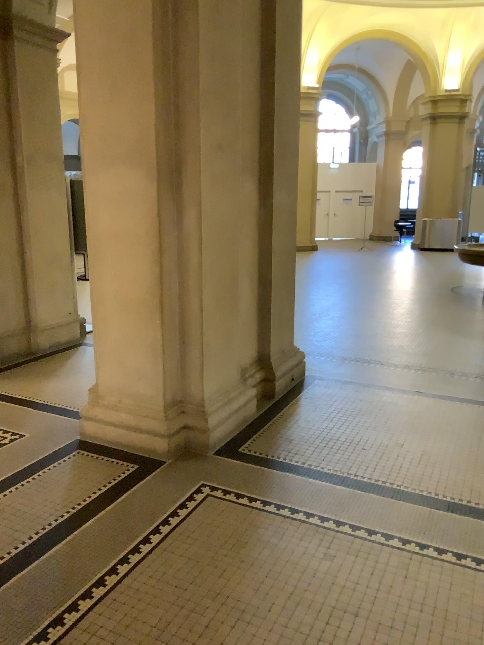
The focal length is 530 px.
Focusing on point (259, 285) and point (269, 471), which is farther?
point (259, 285)

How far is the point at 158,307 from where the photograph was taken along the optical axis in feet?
10.8

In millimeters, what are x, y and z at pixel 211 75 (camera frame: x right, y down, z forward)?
(-174, -1426, 3174)

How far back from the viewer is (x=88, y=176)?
129 inches

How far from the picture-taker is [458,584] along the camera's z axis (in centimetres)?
221

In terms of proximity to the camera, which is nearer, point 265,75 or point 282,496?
point 282,496

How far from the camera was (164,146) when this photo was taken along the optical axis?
10.4ft

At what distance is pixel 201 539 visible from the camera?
2.49 m

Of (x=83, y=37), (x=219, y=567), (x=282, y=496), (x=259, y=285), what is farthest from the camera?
(x=259, y=285)

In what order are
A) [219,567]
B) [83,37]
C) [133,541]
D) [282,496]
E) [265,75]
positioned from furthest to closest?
[265,75] → [83,37] → [282,496] → [133,541] → [219,567]

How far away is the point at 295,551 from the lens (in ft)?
7.89

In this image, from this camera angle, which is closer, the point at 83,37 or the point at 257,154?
the point at 83,37

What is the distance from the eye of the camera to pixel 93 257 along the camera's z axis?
3457 millimetres

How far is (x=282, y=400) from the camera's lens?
424 cm

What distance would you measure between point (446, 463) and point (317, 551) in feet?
3.91

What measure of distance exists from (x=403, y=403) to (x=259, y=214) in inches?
72.9

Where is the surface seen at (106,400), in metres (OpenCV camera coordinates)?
(-0.90, 0.57, 3.56)

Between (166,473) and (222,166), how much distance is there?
194cm

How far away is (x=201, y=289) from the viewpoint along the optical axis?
3.39 m

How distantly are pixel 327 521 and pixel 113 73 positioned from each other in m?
2.70

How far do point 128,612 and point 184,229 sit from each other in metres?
2.09

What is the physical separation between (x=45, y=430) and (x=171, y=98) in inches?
91.5

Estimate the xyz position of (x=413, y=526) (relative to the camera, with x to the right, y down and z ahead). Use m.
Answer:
(0.83, 1.02, 2.59)
